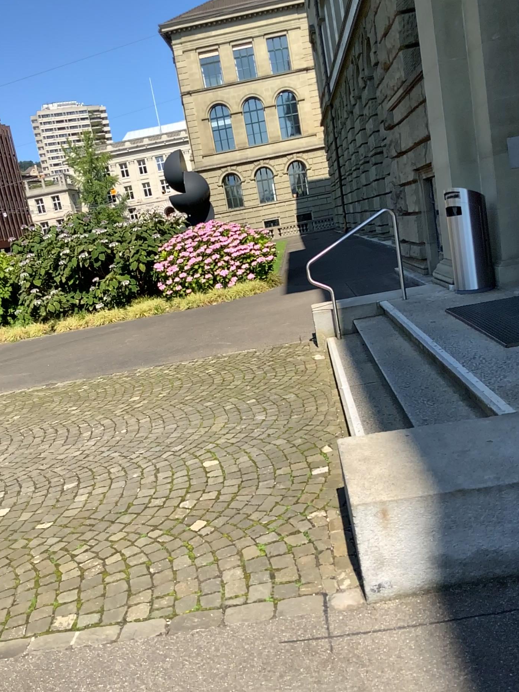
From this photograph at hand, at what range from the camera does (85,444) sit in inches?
186

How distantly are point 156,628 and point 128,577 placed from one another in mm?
435

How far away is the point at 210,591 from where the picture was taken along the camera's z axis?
2533mm

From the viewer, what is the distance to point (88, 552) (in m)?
3.03

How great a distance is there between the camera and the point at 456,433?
102 inches

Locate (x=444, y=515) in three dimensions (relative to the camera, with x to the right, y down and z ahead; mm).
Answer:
(689, 630, 2229)

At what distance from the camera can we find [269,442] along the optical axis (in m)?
4.13

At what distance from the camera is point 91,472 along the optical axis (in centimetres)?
412

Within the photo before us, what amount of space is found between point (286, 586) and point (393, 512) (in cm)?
59

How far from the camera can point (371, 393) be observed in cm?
428

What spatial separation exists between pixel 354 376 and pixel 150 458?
173cm

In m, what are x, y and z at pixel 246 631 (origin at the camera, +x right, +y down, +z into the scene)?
(-0.05, 1.07, 2.25)

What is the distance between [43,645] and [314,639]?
43.5 inches

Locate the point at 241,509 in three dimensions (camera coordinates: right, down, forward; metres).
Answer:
(-0.10, 0.88, 3.21)

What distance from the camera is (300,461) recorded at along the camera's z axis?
3681mm

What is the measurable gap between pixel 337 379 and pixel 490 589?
9.24 ft

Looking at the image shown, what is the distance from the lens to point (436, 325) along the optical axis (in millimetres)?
4785

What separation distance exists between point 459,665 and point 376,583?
17.4 inches
